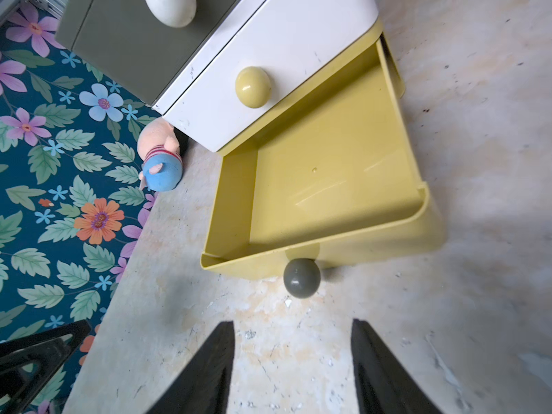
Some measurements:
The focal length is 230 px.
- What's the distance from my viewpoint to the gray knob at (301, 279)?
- 16.7 cm
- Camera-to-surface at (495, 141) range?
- 15.1 cm
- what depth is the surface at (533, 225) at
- 12.4 cm
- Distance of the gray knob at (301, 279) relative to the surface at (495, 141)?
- 16.0 cm
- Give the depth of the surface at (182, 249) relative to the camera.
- 39.2 cm
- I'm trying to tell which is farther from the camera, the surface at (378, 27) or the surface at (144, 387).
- The surface at (144, 387)
